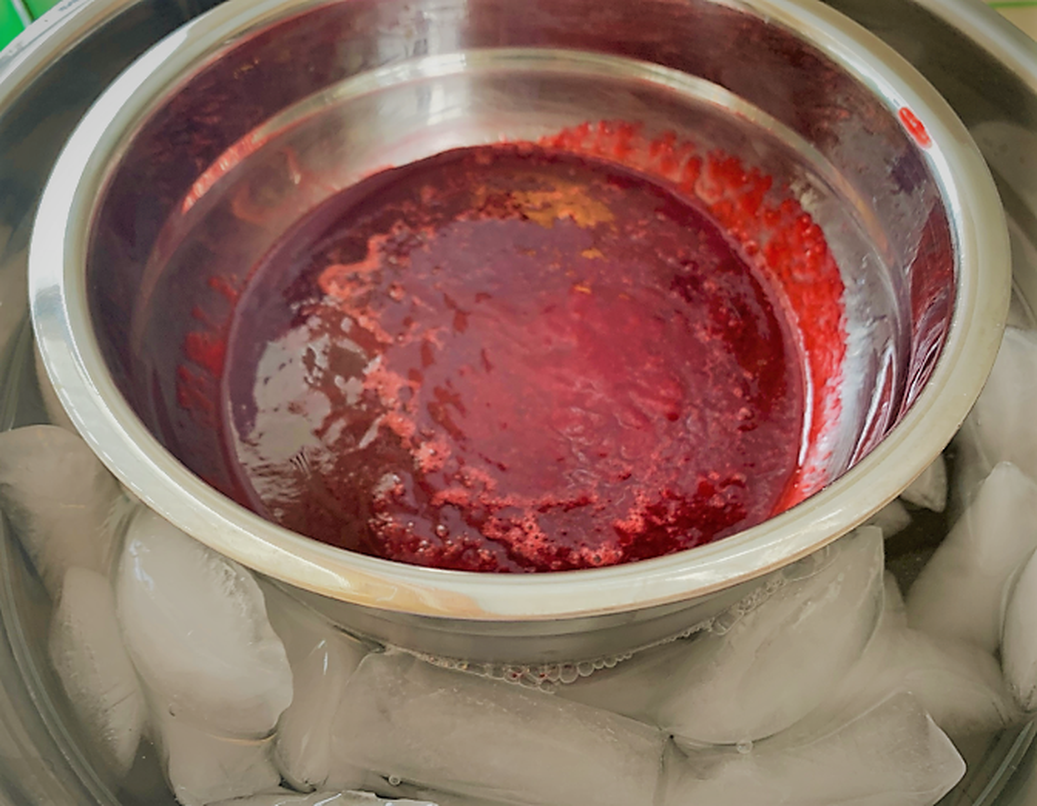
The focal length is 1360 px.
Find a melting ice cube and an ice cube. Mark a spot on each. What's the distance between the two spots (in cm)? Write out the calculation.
Melting ice cube: at (199, 632), depth ≈ 26.0 cm
Ice cube: at (778, 650), depth ≈ 26.7 cm
Difference in the image plane ≈ 11.2 cm
Depth difference = 26.7 - 26.0 = 0.7 cm
Straight-line distance = sqrt(difference in the image plane^2 + depth difference^2) = sqrt(11.2^2 + 0.7^2) = 11.2 cm
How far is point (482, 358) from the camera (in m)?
0.316
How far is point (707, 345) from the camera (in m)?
0.318
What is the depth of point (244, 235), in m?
0.339
